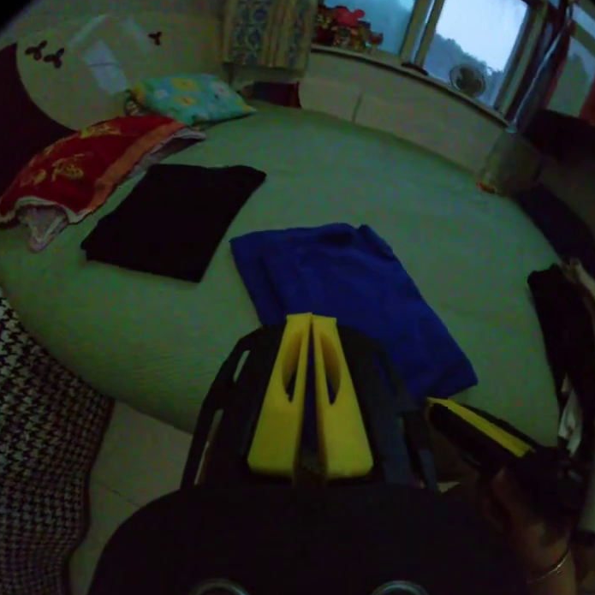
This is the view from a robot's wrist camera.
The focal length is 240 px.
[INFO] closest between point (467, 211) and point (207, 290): point (207, 290)
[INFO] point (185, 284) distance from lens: 0.512 m
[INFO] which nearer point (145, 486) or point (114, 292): point (114, 292)
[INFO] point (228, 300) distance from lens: 0.498 m
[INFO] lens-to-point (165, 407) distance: 0.419 m
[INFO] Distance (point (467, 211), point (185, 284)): 1.311 m
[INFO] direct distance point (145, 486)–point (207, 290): 1.026 m
